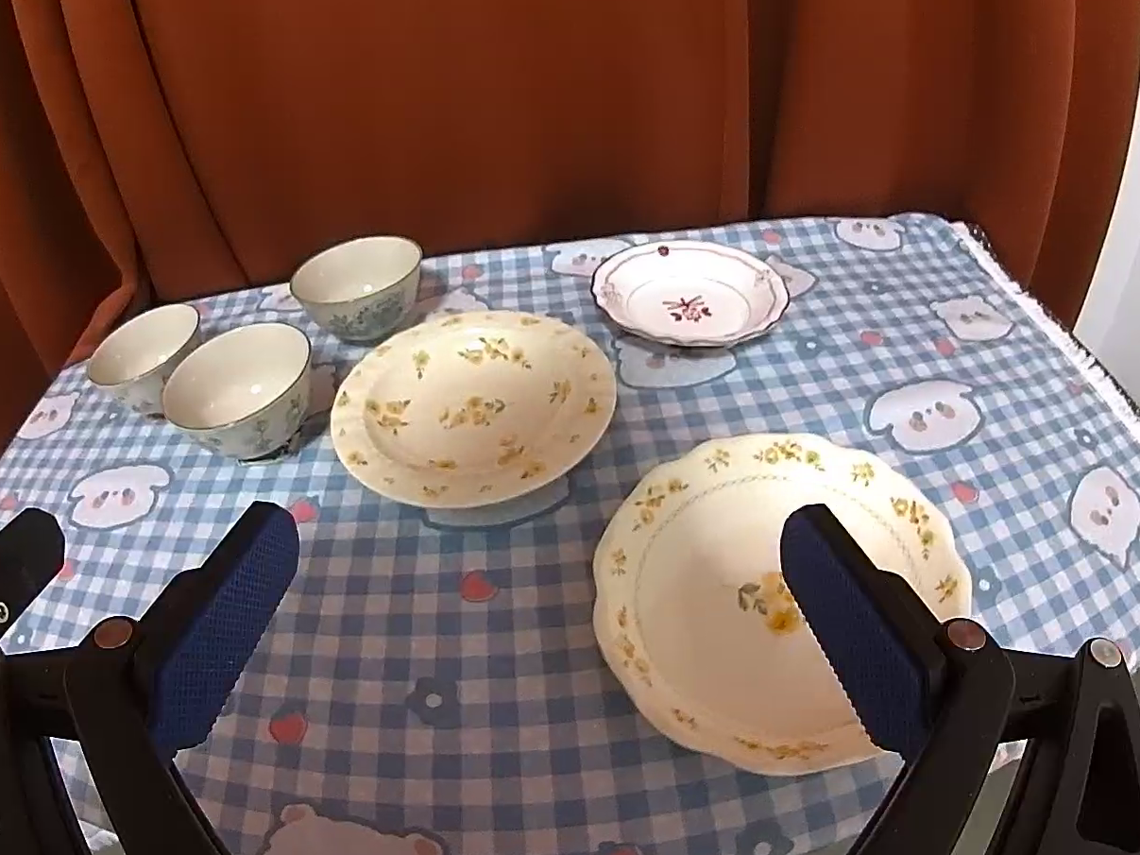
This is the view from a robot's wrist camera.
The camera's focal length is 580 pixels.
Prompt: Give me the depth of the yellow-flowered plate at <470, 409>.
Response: About 43.6 cm.

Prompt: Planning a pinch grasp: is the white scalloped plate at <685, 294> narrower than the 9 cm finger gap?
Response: No.

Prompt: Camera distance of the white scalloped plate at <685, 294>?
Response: About 53.7 cm.

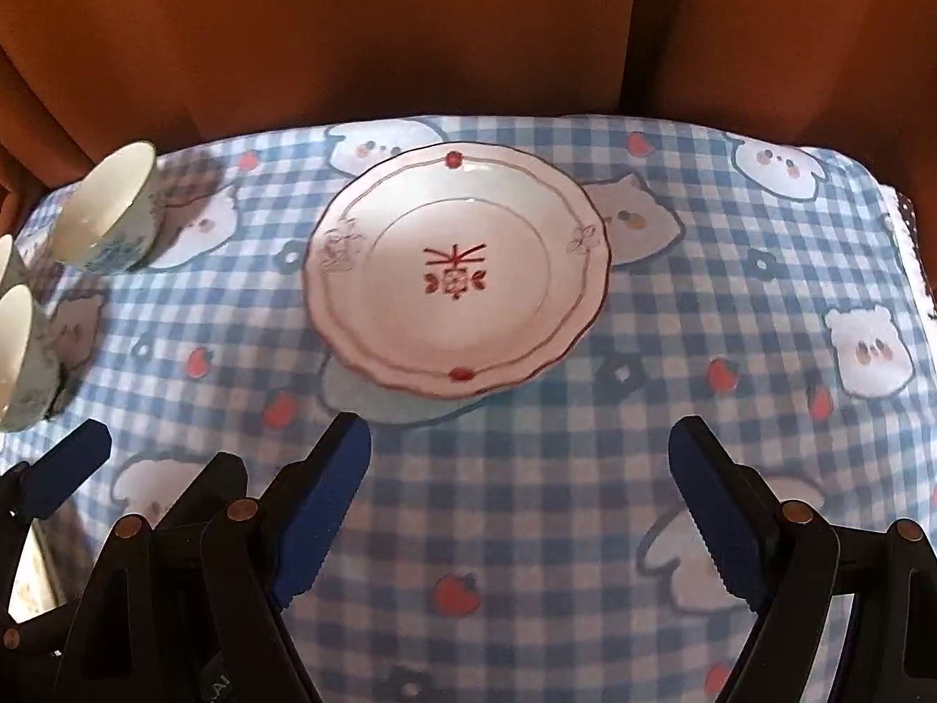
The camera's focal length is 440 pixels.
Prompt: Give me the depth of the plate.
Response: About 26.5 cm.

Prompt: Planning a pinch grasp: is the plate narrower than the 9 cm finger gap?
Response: No.

